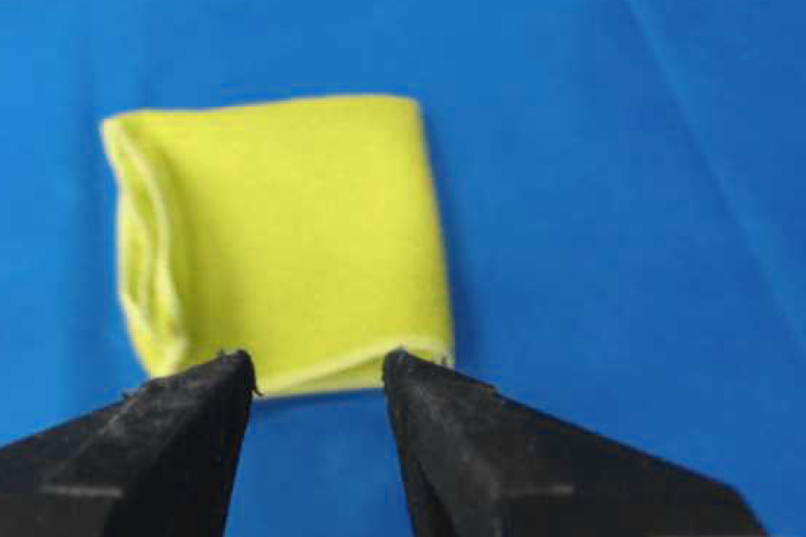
> Need depth of the towel from the camera.
[A] 0.585 m [B] 0.413 m [C] 0.292 m
[B] 0.413 m
> What would you say the width of the towel is?
[A] 0.140 m [B] 0.262 m
[A] 0.140 m
